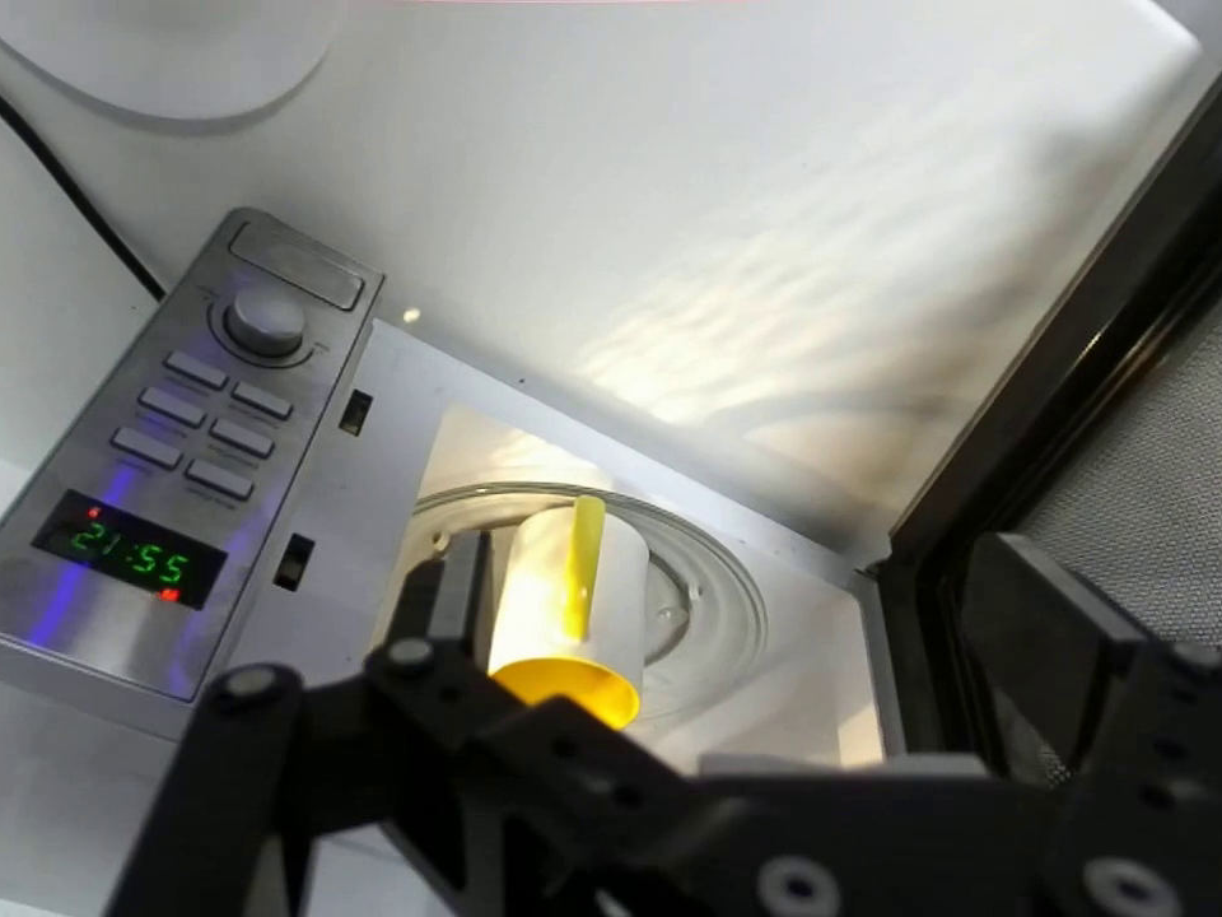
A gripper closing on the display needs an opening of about 2.3cm.
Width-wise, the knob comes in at 3.2cm.
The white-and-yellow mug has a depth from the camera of 43.5cm.
